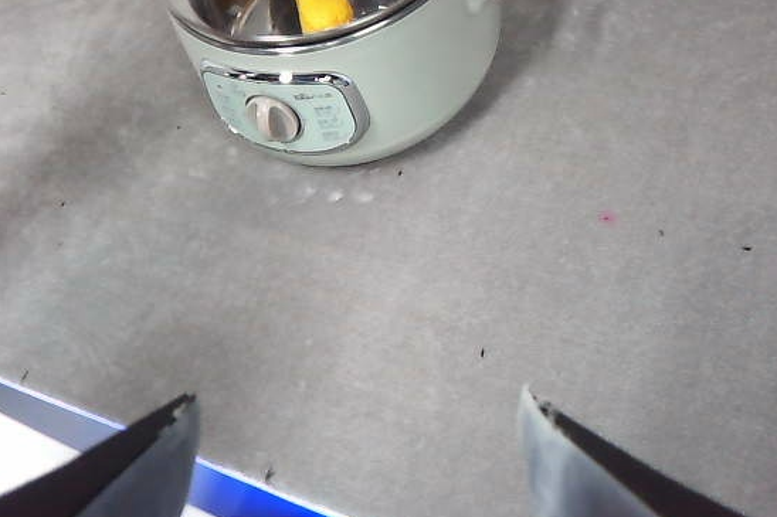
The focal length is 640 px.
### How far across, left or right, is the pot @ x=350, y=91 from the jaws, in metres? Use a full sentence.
The arm's lateral step to align the jaws with the pot @ x=350, y=91 is 0.012 metres to the left.

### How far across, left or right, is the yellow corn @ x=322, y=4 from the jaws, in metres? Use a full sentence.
The arm's lateral step to align the jaws with the yellow corn @ x=322, y=4 is 0.035 metres to the left.

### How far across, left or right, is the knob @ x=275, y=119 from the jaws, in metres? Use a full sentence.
The arm's lateral step to align the jaws with the knob @ x=275, y=119 is 0.063 metres to the left.

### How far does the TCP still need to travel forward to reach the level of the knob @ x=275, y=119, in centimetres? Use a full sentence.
The remaining forward travel before the fingers are even with the knob @ x=275, y=119 is 33.4 centimetres.

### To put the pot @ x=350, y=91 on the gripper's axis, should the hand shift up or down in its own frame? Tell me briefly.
It's up.

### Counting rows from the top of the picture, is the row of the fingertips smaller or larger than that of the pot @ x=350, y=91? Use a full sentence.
The row number is larger for the fingertips.

